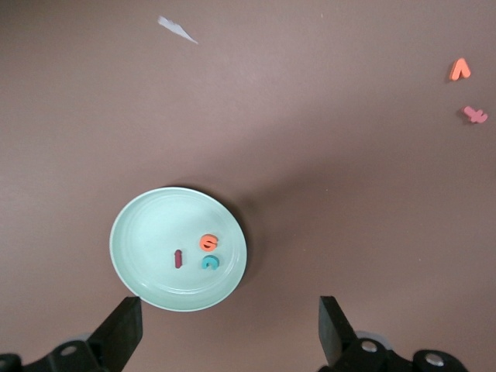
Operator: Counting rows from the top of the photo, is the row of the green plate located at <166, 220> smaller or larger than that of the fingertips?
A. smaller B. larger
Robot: A
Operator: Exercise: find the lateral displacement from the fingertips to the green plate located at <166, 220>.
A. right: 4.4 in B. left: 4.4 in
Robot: B
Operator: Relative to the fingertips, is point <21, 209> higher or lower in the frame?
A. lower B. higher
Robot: B
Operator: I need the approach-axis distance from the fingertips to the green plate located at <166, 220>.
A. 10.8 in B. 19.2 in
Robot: A
